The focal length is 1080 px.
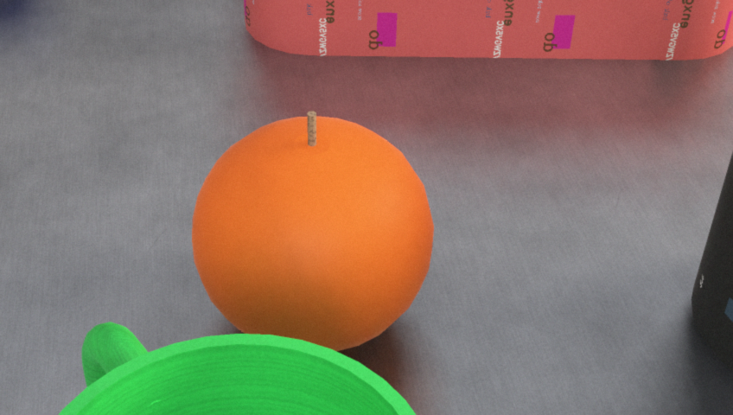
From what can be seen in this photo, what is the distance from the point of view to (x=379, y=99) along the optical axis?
44.0 centimetres

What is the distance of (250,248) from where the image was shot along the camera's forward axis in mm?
290

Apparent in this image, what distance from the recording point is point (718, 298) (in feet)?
1.040

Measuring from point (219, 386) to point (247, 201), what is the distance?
0.075 meters

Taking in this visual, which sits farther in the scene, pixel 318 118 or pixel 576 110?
pixel 576 110

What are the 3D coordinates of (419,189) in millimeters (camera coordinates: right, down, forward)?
(15, -5, 311)

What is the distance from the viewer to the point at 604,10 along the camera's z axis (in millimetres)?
454

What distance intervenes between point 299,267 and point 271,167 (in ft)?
0.096

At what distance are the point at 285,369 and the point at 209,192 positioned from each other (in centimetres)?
9.2

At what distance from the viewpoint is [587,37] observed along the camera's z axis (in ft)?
1.515

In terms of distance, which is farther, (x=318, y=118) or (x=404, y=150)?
(x=404, y=150)

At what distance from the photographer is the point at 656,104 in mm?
442

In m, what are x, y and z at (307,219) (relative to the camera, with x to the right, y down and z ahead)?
(-0.016, 0.003, 0.287)

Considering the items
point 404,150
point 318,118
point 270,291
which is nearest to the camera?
point 270,291

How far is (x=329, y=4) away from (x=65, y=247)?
15.7 centimetres

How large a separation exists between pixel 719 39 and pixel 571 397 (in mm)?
219

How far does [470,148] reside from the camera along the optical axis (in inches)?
16.33

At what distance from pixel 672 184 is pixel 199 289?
17.8cm

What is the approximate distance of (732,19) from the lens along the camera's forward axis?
465mm

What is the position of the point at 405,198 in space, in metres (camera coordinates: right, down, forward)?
(0.011, -0.003, 0.301)

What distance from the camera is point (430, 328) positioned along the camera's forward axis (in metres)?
0.339

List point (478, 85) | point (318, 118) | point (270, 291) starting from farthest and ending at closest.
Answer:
point (478, 85)
point (318, 118)
point (270, 291)

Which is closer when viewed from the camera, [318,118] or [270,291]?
[270,291]
